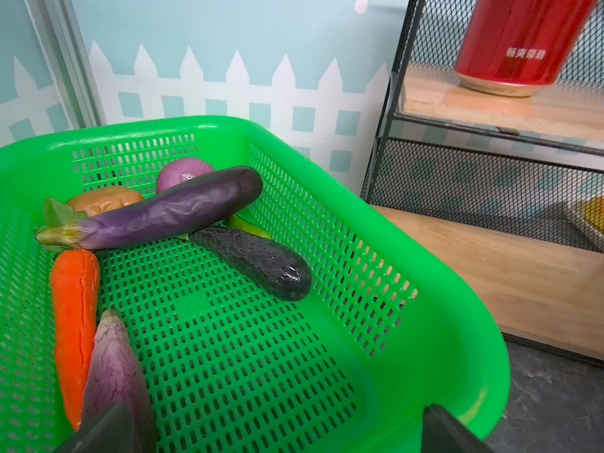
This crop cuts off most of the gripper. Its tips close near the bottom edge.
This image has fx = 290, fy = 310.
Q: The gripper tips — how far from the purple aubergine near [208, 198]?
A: Roughly 22.1cm
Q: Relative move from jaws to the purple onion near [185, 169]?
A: 9.2cm left / 2.2cm up / 26.5cm forward
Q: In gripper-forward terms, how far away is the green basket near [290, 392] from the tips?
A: Roughly 8.9cm
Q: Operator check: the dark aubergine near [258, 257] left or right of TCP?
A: Left
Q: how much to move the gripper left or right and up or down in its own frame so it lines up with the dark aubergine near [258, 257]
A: 1.1cm left / 3.2cm down
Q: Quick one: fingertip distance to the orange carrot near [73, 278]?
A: Roughly 22.0cm
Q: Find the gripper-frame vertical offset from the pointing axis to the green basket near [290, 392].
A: 9.3cm down
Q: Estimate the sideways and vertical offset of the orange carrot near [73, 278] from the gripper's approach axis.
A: 16.0cm left / 3.6cm down
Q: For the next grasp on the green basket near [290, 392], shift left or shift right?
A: Right
